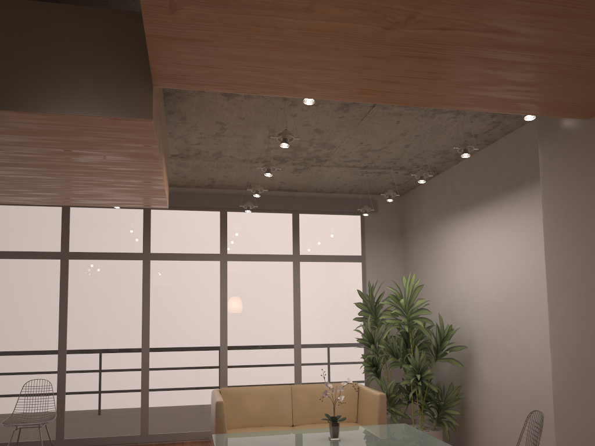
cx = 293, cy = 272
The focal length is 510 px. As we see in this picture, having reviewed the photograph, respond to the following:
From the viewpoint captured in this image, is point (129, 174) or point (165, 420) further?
point (165, 420)

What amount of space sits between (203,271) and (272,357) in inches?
59.2

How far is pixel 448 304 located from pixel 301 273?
2.07 meters

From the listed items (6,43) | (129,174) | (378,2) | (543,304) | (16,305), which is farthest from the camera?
(16,305)

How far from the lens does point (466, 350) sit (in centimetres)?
585

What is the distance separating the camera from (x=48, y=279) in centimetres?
656

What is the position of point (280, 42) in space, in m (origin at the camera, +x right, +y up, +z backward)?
(-0.06, 1.00, -2.22)

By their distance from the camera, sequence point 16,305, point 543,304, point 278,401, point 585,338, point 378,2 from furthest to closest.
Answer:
1. point 16,305
2. point 278,401
3. point 543,304
4. point 585,338
5. point 378,2

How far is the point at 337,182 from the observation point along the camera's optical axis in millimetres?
6854

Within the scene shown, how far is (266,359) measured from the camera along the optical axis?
7.04 metres

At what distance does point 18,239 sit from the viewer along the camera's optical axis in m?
6.54

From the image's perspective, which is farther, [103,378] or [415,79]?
[103,378]

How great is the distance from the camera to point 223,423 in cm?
504

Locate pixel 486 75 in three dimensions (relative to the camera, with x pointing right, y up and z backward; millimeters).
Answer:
(961, 985, -2562)

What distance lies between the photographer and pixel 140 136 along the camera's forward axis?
2.85m

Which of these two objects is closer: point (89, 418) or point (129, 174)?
point (129, 174)

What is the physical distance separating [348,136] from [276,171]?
142 cm

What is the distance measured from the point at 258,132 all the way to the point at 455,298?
9.96 ft

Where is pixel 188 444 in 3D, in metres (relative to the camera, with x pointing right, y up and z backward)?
(-1.35, -2.20, -6.58)

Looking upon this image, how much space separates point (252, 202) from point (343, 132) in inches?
95.3

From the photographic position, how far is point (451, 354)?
619 centimetres

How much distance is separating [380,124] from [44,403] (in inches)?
198

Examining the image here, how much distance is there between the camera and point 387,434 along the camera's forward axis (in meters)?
4.56
